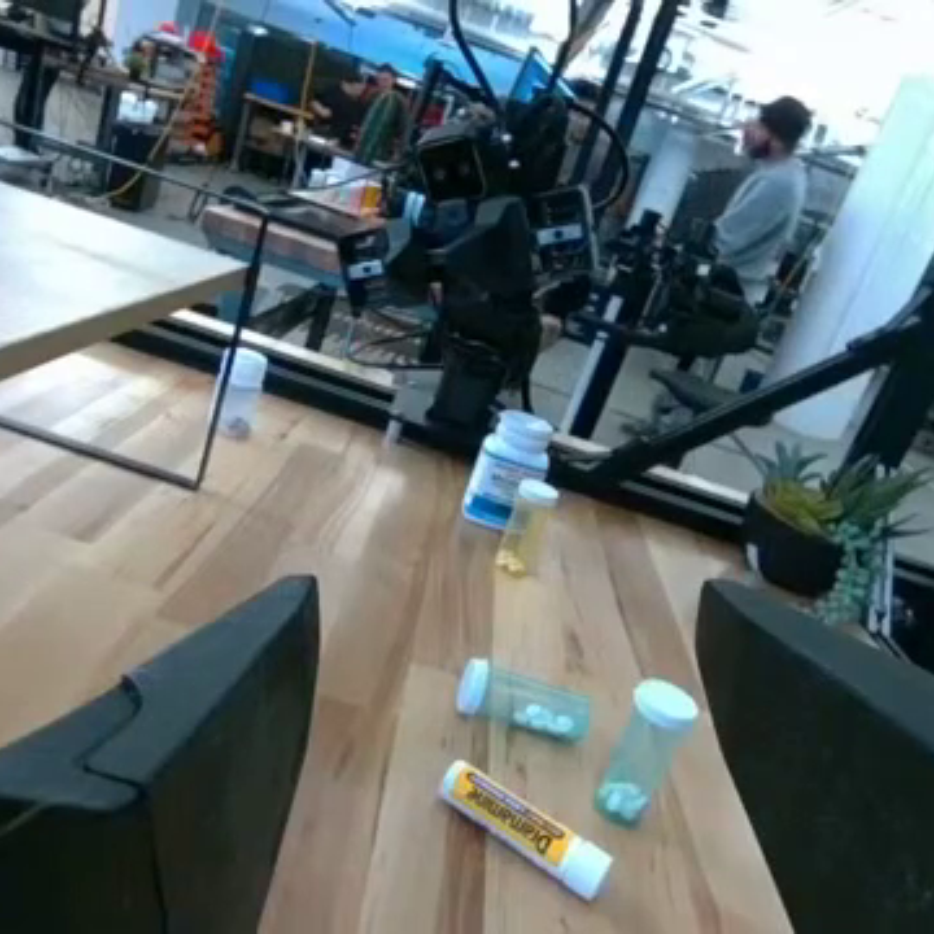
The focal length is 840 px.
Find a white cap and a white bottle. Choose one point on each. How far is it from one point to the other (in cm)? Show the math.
White cap: pixel (665, 704), depth ≈ 35.3 cm
White bottle: pixel (509, 465), depth ≈ 61.3 cm
Offset in the image plane ≈ 11.3 cm
Depth offset = 61.3 - 35.3 = 26.0 cm
Distance = sqrt(offset in the image plane^2 + depth offset^2) = sqrt(11.3^2 + 26.0^2) = 28.3 cm
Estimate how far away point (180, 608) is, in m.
0.416
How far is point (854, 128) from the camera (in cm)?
346.8
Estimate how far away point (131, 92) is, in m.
3.559
